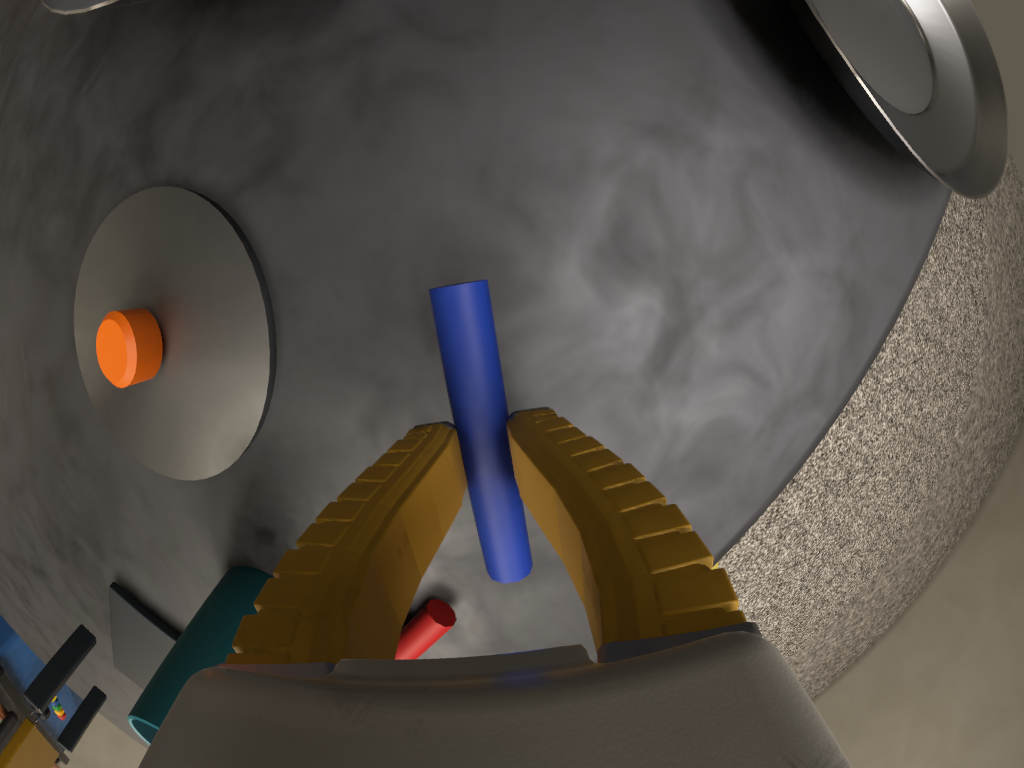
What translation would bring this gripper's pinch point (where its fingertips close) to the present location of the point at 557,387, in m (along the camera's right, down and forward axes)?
(0.033, -0.025, 0.043)

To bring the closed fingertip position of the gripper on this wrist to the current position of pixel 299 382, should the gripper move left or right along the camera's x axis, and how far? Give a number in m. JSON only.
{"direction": "left", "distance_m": 0.101}

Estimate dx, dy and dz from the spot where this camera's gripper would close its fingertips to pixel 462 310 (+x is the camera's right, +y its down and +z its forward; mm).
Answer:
(-7, -52, -22)

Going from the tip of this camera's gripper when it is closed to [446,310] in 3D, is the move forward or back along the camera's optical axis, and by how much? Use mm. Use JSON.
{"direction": "back", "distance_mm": 22}

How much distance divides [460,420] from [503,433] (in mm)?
17

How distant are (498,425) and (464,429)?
0.042 ft

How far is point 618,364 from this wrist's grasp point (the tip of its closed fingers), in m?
0.084

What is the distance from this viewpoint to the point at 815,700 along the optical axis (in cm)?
176.2

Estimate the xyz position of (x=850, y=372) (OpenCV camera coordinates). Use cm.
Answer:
(22.2, -0.8, 21.5)

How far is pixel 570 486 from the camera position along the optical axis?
4.15 inches

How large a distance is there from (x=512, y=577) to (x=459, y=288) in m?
0.126

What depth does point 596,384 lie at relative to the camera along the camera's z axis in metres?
0.209

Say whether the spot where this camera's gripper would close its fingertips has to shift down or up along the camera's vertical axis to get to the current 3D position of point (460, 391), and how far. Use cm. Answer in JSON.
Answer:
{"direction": "up", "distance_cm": 2.4}

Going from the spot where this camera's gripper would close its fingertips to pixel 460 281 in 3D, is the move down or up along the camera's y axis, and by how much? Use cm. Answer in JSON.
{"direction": "up", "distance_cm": 7.5}

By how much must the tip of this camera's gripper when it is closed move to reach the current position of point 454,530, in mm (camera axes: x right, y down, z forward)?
(-23, 57, 64)

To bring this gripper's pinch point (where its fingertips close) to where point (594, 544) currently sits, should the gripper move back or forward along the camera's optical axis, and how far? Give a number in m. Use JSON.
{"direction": "back", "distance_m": 0.083}

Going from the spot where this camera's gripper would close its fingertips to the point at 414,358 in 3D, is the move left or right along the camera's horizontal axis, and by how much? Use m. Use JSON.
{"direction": "left", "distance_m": 0.037}

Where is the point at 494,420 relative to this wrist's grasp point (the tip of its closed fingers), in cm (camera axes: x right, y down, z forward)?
(0.4, -1.3, -0.9)

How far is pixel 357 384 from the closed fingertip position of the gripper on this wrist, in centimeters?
8.3

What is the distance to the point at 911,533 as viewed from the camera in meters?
1.400
